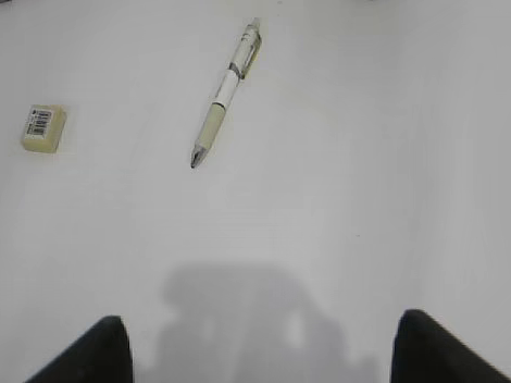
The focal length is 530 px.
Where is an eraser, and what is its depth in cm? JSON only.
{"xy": [44, 127], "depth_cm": 36.7}
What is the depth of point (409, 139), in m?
0.386
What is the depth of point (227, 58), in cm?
41.2
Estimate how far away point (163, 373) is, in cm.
31.1
